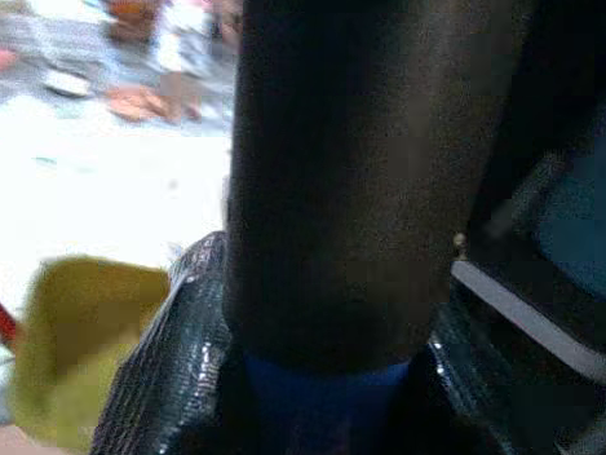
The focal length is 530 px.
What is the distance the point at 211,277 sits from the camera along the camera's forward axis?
0.069 meters

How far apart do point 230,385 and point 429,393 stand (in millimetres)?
22

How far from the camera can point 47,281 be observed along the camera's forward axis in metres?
0.546

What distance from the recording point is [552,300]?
0.978m

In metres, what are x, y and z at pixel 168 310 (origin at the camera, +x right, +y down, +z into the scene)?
(-0.017, 0.011, 0.066)

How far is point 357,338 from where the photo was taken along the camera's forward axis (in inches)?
2.23

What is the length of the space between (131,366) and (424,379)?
34mm

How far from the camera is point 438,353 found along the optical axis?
0.201 ft

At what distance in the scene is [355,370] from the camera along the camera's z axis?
0.192 feet

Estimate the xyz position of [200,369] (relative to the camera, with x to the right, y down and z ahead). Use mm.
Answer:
(-11, 16, 58)

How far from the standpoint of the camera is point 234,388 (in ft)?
0.193

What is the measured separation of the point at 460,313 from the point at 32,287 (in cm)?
55.9

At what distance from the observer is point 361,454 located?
66 mm

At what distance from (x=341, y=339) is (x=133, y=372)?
2.4cm

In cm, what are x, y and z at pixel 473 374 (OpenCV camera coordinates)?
(1.9, 1.6, 6.0)

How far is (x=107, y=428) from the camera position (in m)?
0.056
